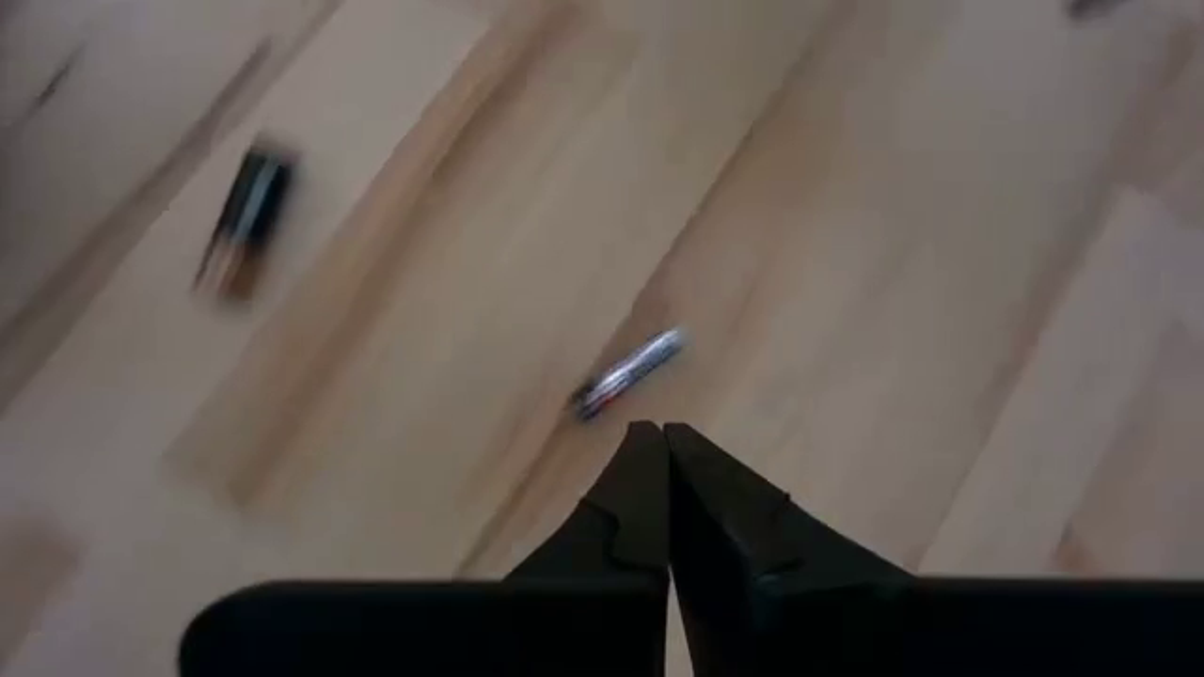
- what's the real distance the dark battery at (243, 222) to the silvery battery at (631, 373)
Roughly is fine.
- Roughly 126 mm
